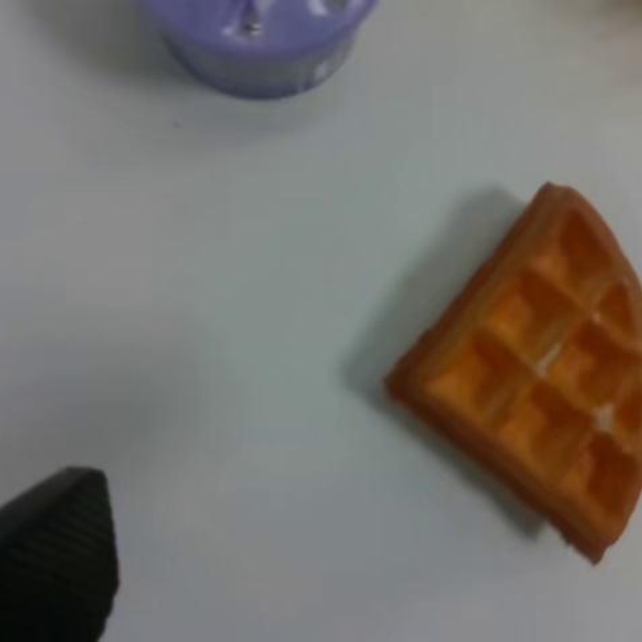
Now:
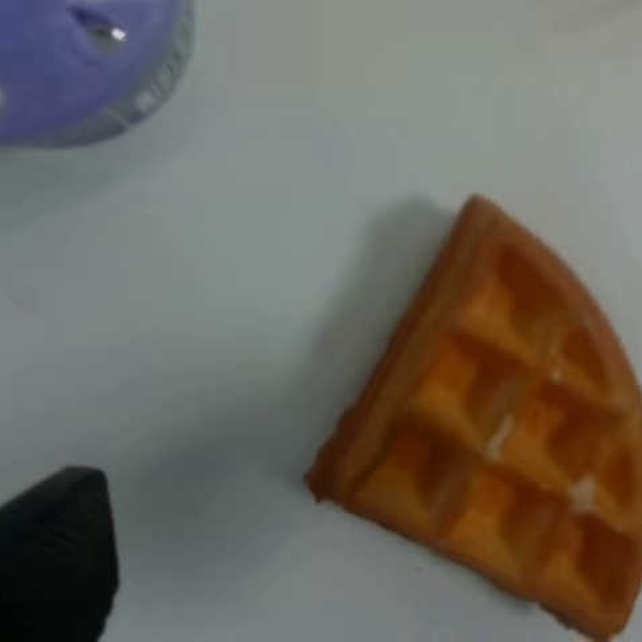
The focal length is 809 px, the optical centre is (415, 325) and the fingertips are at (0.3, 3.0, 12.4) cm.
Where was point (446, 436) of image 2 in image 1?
[508, 351]
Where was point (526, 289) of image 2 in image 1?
[579, 256]
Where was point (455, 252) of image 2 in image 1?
[531, 219]
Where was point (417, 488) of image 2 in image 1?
[475, 396]
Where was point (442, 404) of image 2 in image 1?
[504, 333]
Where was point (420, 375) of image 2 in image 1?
[494, 304]
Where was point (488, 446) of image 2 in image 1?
[538, 365]
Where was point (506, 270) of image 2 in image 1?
[566, 239]
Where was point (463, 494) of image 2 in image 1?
[512, 402]
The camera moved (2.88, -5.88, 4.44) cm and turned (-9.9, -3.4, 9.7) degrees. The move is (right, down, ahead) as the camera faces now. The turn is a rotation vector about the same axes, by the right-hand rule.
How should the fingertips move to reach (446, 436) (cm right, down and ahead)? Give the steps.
In image 1: (508, 351)
Lens distortion: small
Without the rotation = (508, 351) rotated by (9.9, 3.4, -9.7) degrees = (549, 190)
Disparity in y = 190 - 436 = -246 px
Pixels from centre = 190 - 325 = -135 px
Depth = (focal length * move down - pixels from centre * move ahead) / disparity = (809 * (-5.88) - (-135) * 4.44) / (-246) = (-4756.92 - (-599.4)) / (-246) = -4157.52 / (-246) = 16.9 cm
Right of the camera = (x - centre x) * depth / focal length = (446 - 415) * 16.9 / 809 = 0.6 cm
Down from the camera = (y - centre y) * depth / focal length = (436 - 325) * 16.9 / 809 = 2.3 cm
From the fingertips = (right, down, depth) - fingertips = (0.6, 2.3, 16.9) - (0.3, 3.0, 12.4) = (0.3, -0.7, 4.5) cm
Would the fingertips close on that exact spot? no
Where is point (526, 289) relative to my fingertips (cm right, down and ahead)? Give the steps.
In image 1: (579, 256)
Lens distortion: small
Without the rotation = (579, 256) rotated by (9.9, 3.4, -9.7) degrees = (609, 78)
Disparity in y = 78 - 289 = -211 px
Pixels from centre = 78 - 325 = -247 px
Depth = (focal length * move down - pixels from centre * move ahead) / disparity = (809 * (-5.88) - (-247) * 4.44) / (-211) = (-4756.92 - (-1096.68)) / (-211) = -3660.24 / (-211) = 17.3 cm
Right of the camera = (x - centre x) * depth / focal length = (526 - 415) * 17.3 / 809 = 2.4 cm
Down from the camera = (y - centre y) * depth / focal length = (289 - 325) * 17.3 / 809 = -0.8 cm
From the fingertips = (right, down, depth) - fingertips = (2.4, -0.8, 17.3) - (0.3, 3.0, 12.4) = (2.1, -3.8, 4.9) cm
Would the fingertips close on that exact spot? no
